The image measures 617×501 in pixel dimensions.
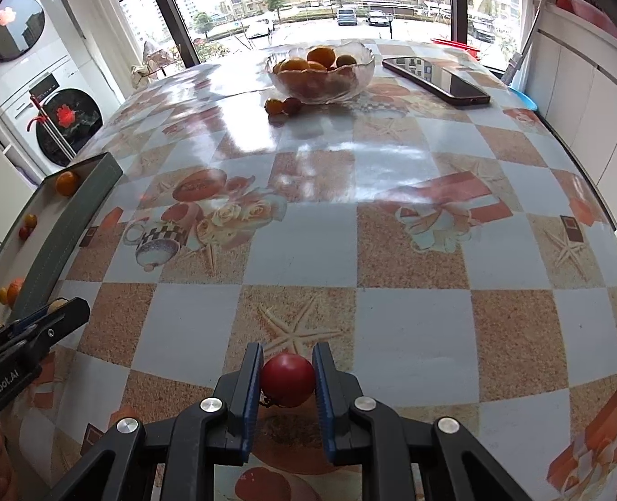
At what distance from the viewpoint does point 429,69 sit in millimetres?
309

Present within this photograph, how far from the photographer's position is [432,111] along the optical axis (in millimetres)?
250

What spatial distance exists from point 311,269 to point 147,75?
175.3cm

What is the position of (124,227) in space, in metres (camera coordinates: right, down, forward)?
(-0.163, -0.025, 0.211)

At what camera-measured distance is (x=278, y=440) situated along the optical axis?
0.11 metres

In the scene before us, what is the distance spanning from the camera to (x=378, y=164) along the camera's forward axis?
20.4 cm

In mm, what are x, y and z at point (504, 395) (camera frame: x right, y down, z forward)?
(102, 68, 100)

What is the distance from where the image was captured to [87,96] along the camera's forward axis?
41.87 inches

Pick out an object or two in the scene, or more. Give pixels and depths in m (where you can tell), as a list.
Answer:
- small red tomato (287, 379): 0.095 m
- glass bowl (320, 75)
- dark phone (436, 80): 0.282 m
- tray (62, 240): 0.198 m

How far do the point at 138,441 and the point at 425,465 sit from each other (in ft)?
0.27

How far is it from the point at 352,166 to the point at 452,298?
0.12 m

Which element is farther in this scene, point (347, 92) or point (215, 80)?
point (215, 80)

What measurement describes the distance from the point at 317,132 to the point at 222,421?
239 mm

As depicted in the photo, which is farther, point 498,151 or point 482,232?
point 498,151

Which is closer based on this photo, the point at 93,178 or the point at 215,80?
the point at 93,178

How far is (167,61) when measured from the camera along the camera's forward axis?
1.23 meters

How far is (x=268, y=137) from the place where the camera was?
0.818 ft

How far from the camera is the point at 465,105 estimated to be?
0.842 feet
